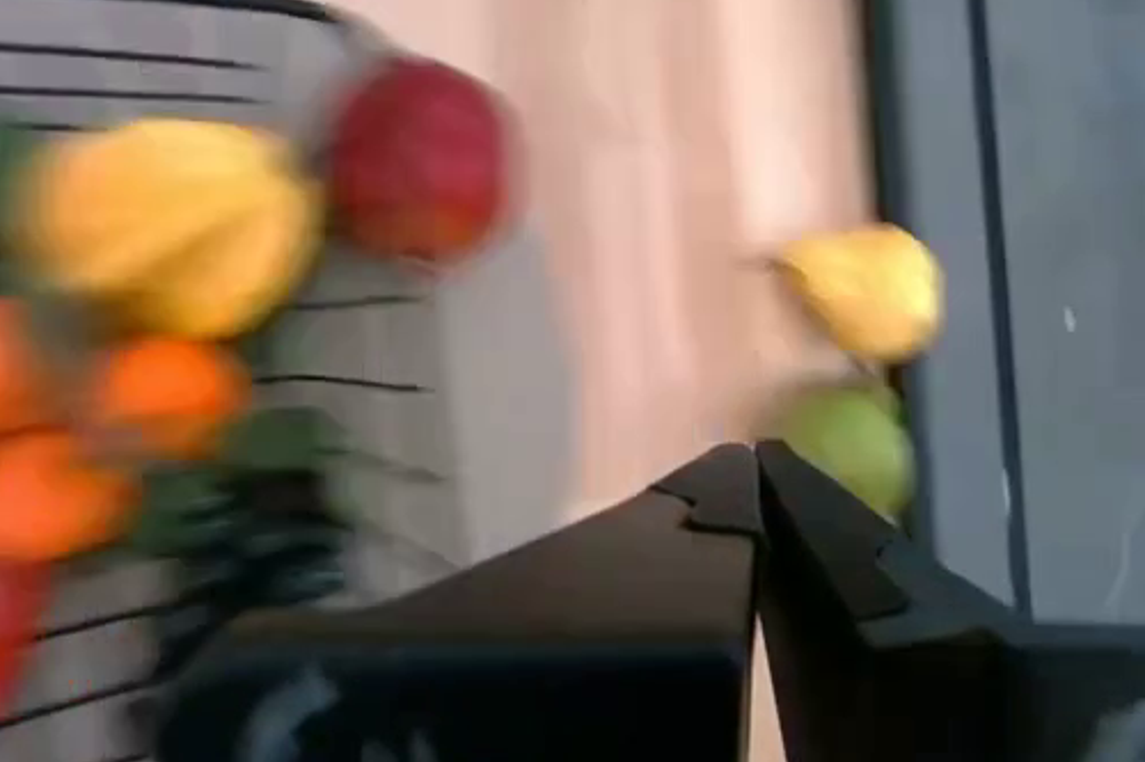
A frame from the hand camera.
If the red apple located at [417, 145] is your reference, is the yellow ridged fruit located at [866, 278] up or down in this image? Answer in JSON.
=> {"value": "down"}
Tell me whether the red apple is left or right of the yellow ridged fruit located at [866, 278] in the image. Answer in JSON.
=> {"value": "left"}
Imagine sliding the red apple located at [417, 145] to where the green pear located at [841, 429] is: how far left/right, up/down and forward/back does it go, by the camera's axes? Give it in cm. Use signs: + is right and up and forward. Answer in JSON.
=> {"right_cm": 16.5, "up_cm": -10.0, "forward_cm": 13.5}
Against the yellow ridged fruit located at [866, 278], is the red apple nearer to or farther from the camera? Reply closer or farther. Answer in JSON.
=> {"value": "closer"}
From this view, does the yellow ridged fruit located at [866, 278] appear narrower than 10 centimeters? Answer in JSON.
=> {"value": true}
